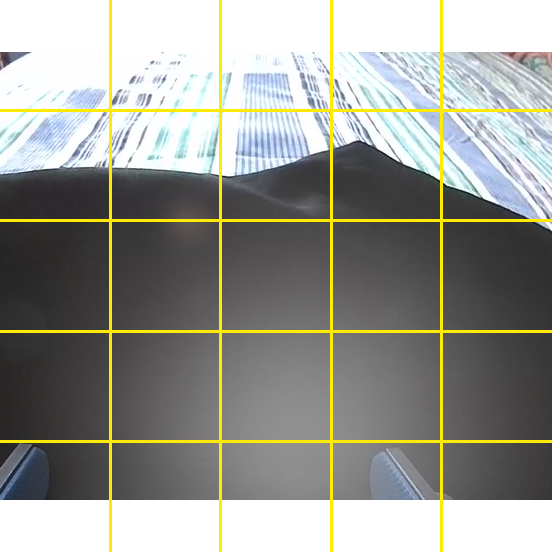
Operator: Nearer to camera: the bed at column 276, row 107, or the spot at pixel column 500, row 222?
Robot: The nearer one is the spot at pixel column 500, row 222.
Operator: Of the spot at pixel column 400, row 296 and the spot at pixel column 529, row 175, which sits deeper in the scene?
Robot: That's the spot at pixel column 529, row 175.
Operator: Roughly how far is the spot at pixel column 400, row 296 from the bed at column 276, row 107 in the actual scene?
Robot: Roughly 26.6 centimetres in a straight line.
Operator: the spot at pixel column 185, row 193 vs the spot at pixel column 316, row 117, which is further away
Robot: the spot at pixel column 316, row 117
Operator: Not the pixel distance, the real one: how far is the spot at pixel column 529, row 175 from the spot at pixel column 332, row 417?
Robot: The distance is about 39.1 centimetres.
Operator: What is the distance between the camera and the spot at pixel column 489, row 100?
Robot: The camera is 61.9 centimetres from the spot at pixel column 489, row 100.
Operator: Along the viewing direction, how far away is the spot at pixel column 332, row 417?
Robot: I'd say 11.3 centimetres.
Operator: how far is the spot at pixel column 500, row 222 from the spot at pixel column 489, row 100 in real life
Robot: I get 60.3 centimetres.
